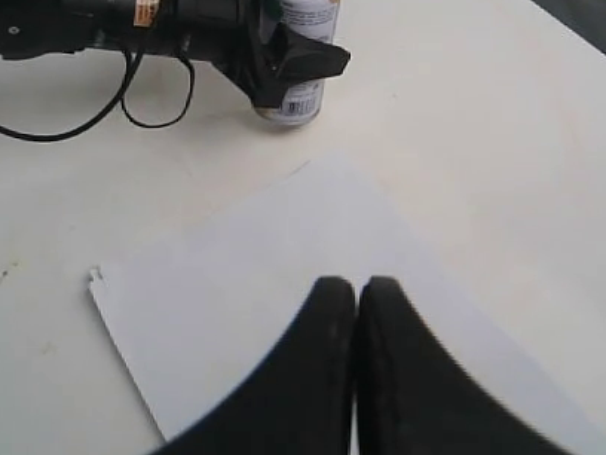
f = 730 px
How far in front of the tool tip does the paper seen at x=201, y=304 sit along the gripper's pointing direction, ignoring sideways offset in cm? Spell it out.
thirty-five centimetres
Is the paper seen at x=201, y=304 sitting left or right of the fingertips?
left
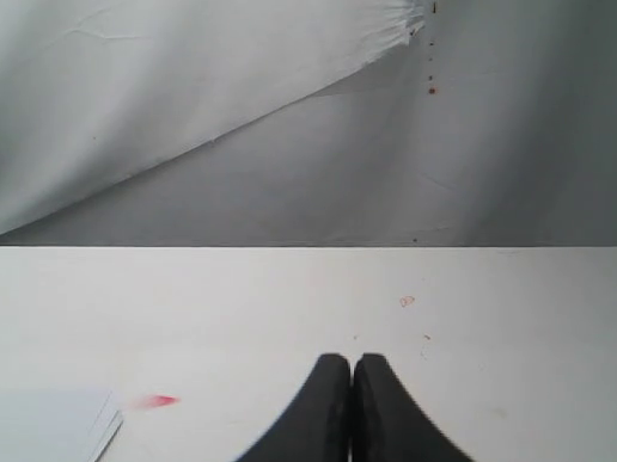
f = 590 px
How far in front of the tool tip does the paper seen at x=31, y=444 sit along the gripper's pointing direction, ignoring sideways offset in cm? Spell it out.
twenty-three centimetres
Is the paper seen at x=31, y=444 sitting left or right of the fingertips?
left
